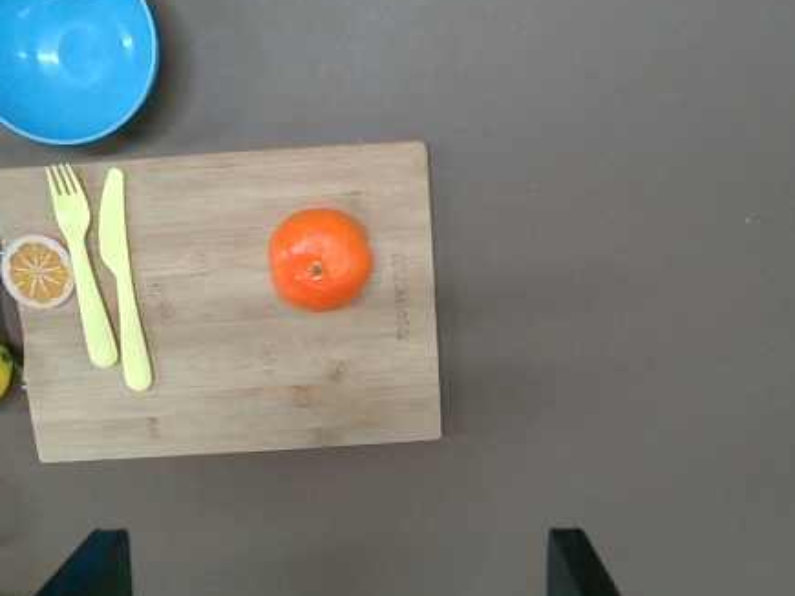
Question: The orange at pixel [320, 258]: how wide in centimetres?
Answer: Roughly 7.1 centimeters.

Question: At what distance from the camera does the orange at pixel [320, 258] appear in centimetres?
Answer: Roughly 49.3 centimeters.

